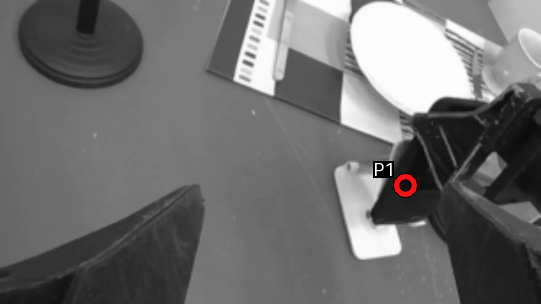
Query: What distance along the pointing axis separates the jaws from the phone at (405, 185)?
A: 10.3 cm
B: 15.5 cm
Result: B: 15.5 cm
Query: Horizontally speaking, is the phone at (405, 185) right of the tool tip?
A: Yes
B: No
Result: A: Yes
